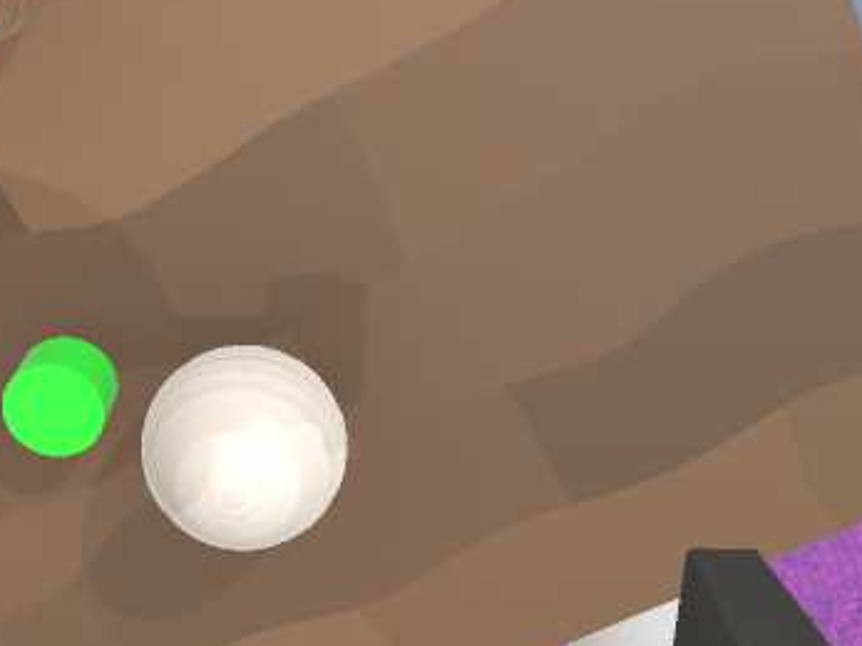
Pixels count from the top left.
L/R offset to the cap from the tips? Roughly is fine.
left by 5 cm

In order to align with the ball, should the arm translate left or right?
left

In the approach direction, what's the distance between the fingertips and the cap? Roughly is fine.
13 cm

What's the lateral misalignment of pixel (853, 274) relative to the jaws? Roughly is fine.
right by 11 cm

If the end effector travels 5 cm straight along where it's pointed, does it stop short of the ball? (yes/no)
yes

